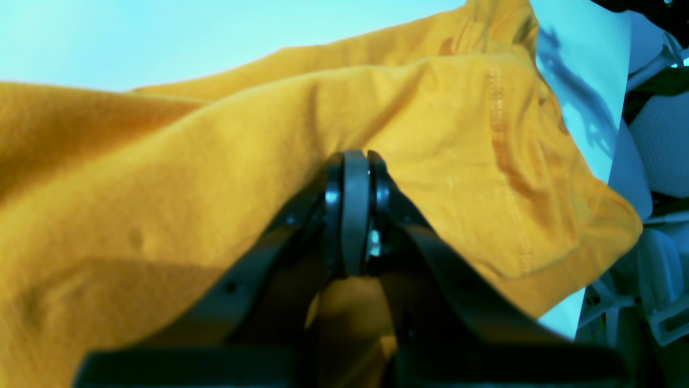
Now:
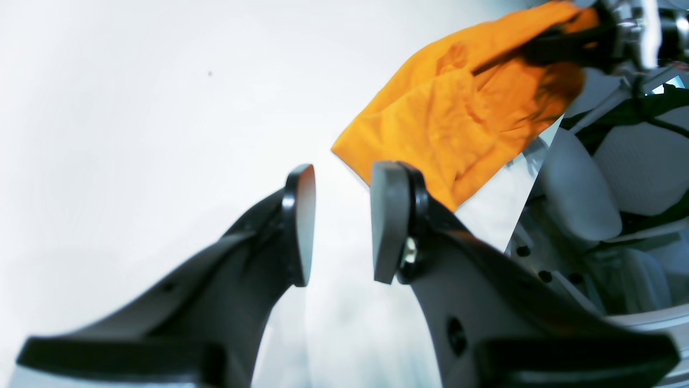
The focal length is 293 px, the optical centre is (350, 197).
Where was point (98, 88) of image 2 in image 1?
out of view
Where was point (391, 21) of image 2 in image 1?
out of view
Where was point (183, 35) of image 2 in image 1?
out of view
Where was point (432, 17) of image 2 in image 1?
out of view
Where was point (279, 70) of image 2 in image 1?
out of view
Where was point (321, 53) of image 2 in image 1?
out of view
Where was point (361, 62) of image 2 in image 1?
out of view
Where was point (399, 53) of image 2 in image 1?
out of view
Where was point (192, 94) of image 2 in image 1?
out of view
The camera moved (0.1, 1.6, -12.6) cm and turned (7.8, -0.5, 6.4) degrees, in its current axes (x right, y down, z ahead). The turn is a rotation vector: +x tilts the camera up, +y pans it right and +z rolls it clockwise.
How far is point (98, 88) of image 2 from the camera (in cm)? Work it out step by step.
In image 1: out of view, so can't triangulate
Depth by eye ~ 16.6 cm
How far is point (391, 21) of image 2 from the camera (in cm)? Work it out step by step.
In image 1: out of view, so can't triangulate
Depth by eye ~ 35.4 cm
